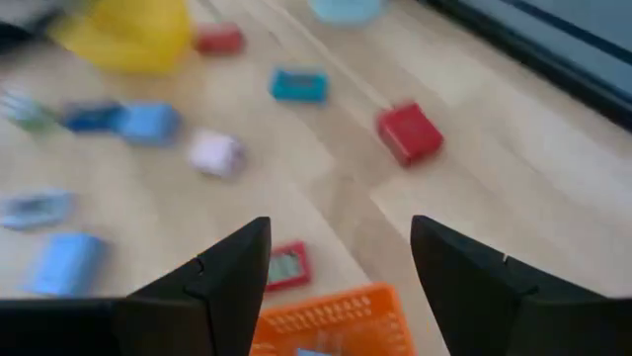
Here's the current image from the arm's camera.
[request] Determine the physical width of the red block seen at [409, 133].
1) 1.0 inches 2) 1.9 inches 3) 0.3 inches 4) 0.6 inches
[reply] 2
[request] What's the range from the camera to the red block seen at [409, 133]?
1) 26.0 inches 2) 12.4 inches 3) 54.3 inches
[reply] 2
